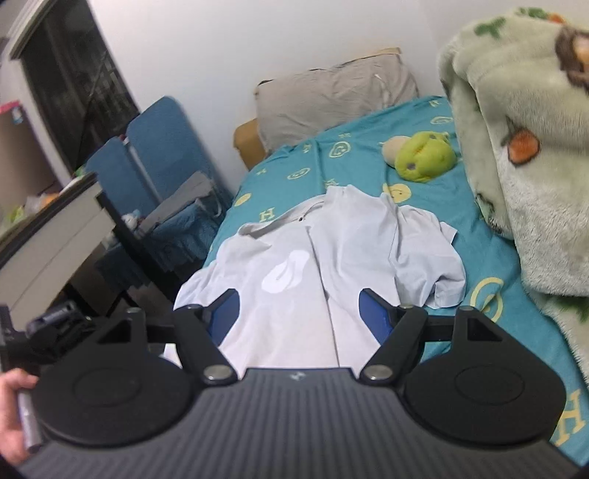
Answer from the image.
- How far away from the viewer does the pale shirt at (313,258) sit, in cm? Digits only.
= 41.1
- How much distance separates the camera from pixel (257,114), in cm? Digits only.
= 113.0
